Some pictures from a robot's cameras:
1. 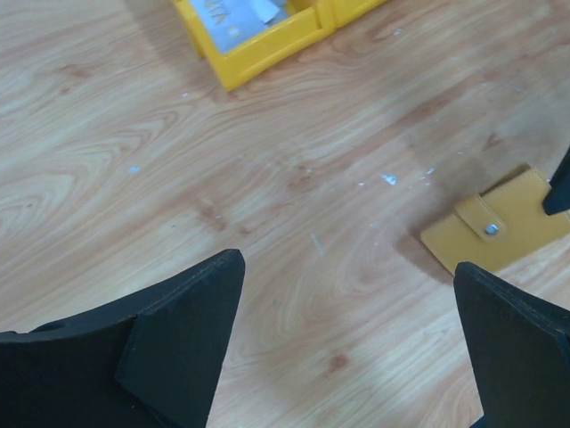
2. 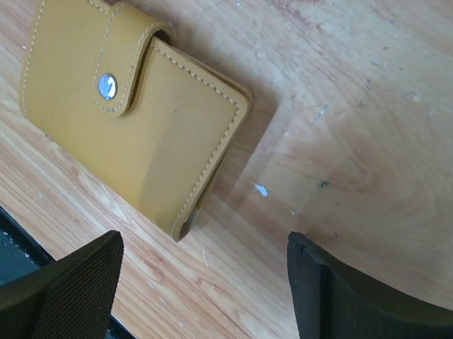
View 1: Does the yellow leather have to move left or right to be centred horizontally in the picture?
Left

